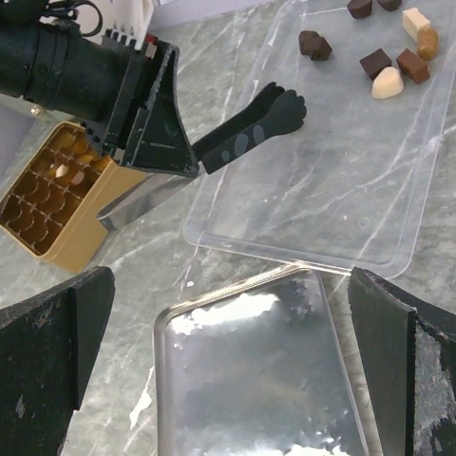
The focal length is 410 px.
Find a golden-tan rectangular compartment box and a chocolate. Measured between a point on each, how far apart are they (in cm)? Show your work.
Golden-tan rectangular compartment box: at (68, 182), depth ≈ 56.7 cm
Chocolate: at (413, 66), depth ≈ 41.6 cm
Offset in the image plane ≈ 42.7 cm
Depth offset = 56.7 - 41.6 = 15.1 cm
Straight-line distance = √(offset in the image plane² + depth offset²) = √(42.7² + 15.1²) = 45.3 cm
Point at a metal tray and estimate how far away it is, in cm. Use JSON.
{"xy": [256, 398], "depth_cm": 35.6}
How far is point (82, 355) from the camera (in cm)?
12.1
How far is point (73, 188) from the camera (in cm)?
55.1
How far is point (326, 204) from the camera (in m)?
0.414
